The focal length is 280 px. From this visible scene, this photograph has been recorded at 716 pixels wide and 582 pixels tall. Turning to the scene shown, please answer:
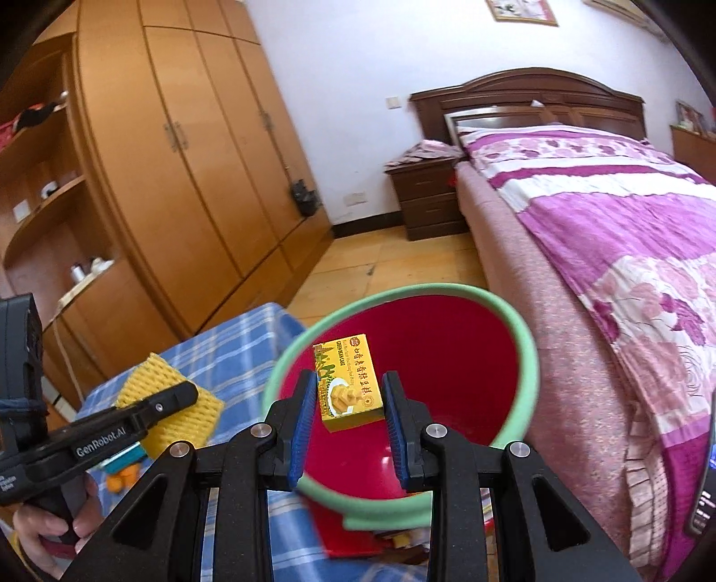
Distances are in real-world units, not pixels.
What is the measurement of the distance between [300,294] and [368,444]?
1397 mm

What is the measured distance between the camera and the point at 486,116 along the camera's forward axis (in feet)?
4.41

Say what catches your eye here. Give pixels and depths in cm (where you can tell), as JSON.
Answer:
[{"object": "net", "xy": [179, 417]}, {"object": "bin", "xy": [528, 340], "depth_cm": 17.9}, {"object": "yellow cake box", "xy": [349, 385], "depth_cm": 11.4}]

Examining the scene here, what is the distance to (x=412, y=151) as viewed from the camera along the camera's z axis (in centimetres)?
160.3

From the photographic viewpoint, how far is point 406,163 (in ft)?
5.10

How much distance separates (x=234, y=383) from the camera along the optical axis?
32.3cm

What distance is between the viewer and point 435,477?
0.203ft

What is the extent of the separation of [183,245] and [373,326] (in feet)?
3.10

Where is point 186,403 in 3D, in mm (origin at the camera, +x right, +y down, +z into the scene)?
(-117, 69, 163)

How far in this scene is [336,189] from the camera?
2.06 metres

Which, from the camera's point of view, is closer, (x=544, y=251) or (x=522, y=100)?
(x=544, y=251)

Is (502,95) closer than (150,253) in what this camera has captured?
No

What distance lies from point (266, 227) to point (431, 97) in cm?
141.3

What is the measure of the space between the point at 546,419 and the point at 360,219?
206.3cm

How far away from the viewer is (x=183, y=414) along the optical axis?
16.4 centimetres

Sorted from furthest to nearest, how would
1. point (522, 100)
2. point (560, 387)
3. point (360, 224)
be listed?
1. point (360, 224)
2. point (522, 100)
3. point (560, 387)

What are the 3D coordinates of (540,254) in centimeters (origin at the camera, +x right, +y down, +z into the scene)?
(40.7, -11.2, 48.9)

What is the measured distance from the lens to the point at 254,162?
4.415ft
